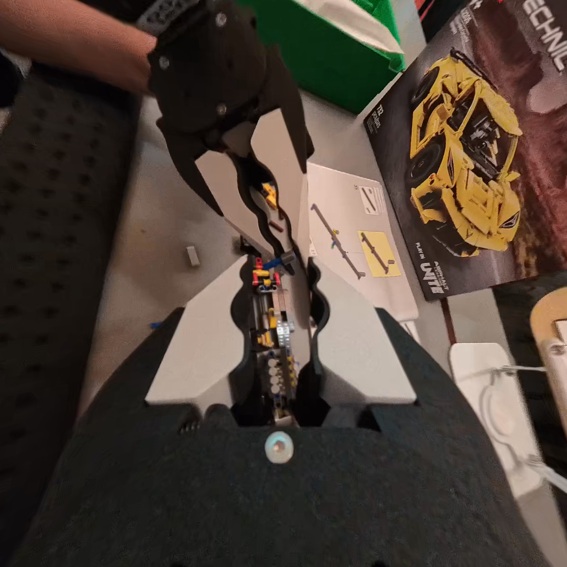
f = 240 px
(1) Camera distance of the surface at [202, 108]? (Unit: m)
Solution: 0.147 m.
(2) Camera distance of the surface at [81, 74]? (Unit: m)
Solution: 0.247 m.
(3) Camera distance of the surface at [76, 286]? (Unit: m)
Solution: 0.204 m.
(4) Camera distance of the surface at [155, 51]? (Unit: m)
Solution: 0.142 m.
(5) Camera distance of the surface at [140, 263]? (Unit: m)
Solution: 0.248 m.
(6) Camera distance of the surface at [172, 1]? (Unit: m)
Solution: 0.116 m.
